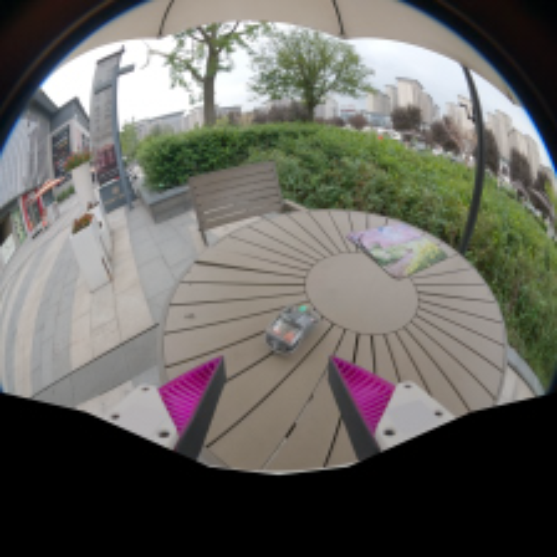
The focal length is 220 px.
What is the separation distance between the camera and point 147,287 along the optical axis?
5.537ft

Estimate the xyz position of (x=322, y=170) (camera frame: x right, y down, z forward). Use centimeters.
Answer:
(52.4, -130.3, 238.1)

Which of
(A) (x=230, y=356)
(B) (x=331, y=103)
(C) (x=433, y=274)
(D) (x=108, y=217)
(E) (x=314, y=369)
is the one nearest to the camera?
(E) (x=314, y=369)

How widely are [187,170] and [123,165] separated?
1771 millimetres

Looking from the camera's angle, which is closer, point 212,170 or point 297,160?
point 297,160

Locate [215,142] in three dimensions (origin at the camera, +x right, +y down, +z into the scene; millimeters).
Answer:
(-1027, -2171, 2908)

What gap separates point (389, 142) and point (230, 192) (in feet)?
9.352

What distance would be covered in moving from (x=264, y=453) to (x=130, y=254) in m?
2.662

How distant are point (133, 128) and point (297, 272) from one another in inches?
216.41

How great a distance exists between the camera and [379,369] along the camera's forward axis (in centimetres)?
28.6

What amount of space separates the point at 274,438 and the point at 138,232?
325.2cm

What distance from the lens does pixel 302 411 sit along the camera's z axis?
0.249 meters

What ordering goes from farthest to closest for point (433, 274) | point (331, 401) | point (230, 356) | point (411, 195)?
point (411, 195)
point (433, 274)
point (230, 356)
point (331, 401)

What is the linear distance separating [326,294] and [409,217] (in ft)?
5.445

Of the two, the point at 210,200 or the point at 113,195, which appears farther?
the point at 113,195

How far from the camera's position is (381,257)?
19.95 inches

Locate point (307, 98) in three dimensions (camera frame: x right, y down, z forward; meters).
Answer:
(0.837, -5.316, 4.721)

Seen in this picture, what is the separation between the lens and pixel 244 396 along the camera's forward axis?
26.7cm

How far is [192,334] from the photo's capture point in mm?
354

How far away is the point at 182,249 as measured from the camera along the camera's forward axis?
2132mm

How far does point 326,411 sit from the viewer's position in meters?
0.244

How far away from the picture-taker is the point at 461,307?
13.93 inches

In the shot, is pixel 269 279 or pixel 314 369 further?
pixel 269 279
